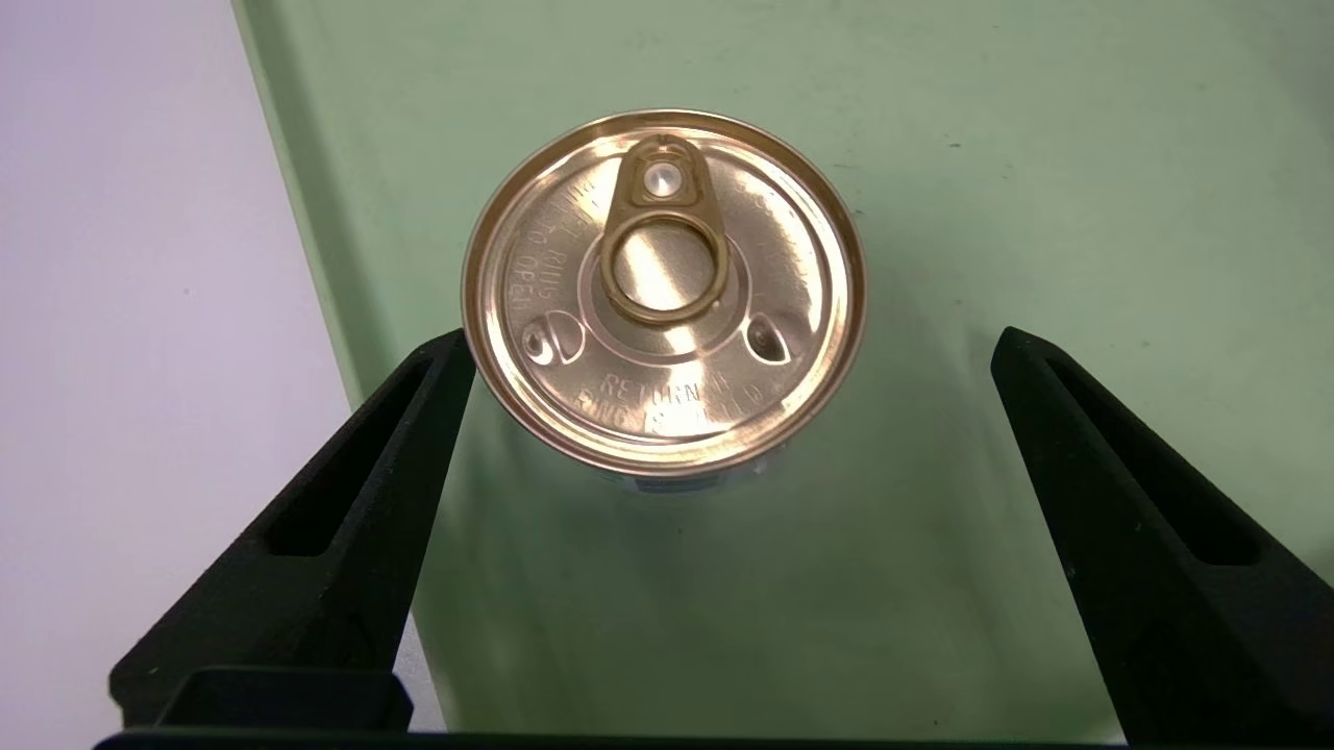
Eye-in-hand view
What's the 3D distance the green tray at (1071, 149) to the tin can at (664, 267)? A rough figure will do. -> Approximately 113 mm.
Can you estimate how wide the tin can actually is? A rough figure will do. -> Around 65 mm across.
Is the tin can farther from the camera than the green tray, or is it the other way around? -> The green tray.
